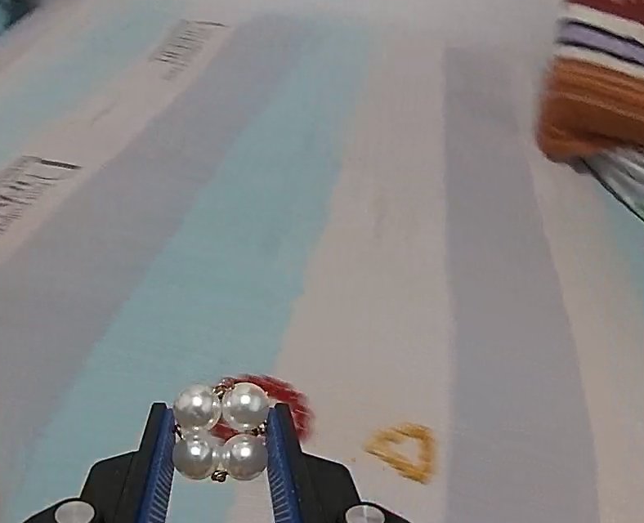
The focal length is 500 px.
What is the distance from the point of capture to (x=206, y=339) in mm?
409

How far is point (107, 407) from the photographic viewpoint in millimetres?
341

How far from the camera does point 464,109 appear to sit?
34.19 inches

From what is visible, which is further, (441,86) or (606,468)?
(441,86)

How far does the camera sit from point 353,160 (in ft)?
2.25

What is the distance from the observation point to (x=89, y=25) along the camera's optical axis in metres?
0.95

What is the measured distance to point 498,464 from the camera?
35.8 centimetres

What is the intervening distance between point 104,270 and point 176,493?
0.794 ft

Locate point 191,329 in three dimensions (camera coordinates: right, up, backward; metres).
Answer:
(-0.110, -0.058, -0.415)

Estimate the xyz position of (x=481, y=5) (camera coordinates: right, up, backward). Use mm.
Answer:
(387, 580, -1007)

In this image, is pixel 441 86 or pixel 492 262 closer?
pixel 492 262

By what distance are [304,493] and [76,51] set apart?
1.04 metres

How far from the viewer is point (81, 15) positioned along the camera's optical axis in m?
0.98

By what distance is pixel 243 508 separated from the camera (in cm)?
30.3

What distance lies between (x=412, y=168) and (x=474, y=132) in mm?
200

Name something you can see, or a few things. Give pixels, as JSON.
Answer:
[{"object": "pearl bracelet", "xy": [220, 428]}]

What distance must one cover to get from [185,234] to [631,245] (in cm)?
63.7

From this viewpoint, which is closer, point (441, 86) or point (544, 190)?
point (544, 190)
